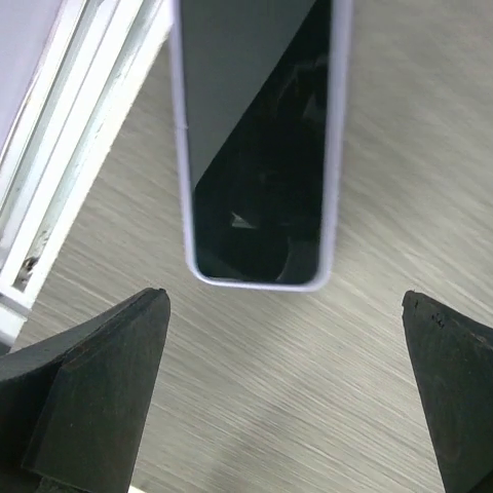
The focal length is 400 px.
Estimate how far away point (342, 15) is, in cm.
17.8
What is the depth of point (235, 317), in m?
0.241
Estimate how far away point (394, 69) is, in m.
0.185
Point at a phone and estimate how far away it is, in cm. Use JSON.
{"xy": [260, 66], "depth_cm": 18.0}
